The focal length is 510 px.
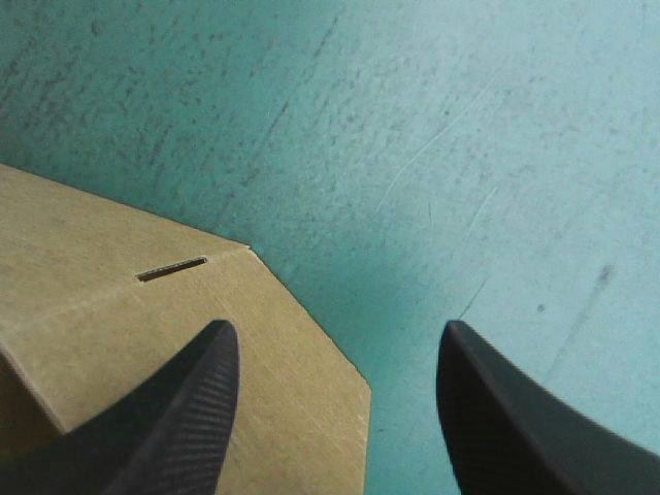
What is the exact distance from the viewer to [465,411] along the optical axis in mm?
100

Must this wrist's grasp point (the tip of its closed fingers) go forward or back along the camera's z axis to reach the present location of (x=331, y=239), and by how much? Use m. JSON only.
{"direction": "forward", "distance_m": 0.156}

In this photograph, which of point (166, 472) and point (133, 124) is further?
point (133, 124)

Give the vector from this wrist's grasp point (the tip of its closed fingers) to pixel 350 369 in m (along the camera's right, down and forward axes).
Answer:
(0.010, 0.045, 0.146)

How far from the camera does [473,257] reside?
10.73 inches

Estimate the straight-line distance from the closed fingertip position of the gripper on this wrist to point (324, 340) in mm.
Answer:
148

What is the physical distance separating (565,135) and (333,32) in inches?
5.36

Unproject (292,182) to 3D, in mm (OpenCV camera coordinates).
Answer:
(-20, -23, 281)

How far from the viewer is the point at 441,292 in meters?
0.273

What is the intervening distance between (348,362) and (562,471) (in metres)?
0.215

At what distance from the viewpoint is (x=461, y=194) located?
0.274 metres

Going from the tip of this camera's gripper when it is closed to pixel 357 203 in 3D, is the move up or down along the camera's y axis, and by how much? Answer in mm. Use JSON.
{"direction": "up", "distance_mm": 43}

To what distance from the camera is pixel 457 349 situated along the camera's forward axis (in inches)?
4.07

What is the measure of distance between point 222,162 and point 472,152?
0.137 meters

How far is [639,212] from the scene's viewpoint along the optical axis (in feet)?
0.878

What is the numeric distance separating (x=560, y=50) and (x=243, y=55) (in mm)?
170

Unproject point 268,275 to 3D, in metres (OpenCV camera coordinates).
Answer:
(-0.032, 0.028, 0.273)

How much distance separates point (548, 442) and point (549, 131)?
0.232m

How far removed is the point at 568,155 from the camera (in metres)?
0.271

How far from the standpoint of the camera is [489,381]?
0.091 meters

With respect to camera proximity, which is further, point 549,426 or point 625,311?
point 625,311

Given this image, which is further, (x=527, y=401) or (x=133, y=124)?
(x=133, y=124)

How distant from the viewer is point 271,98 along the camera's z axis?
28.3cm

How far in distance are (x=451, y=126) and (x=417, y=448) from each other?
6.80 inches

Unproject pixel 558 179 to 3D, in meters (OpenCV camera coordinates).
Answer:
(0.121, -0.023, 0.271)
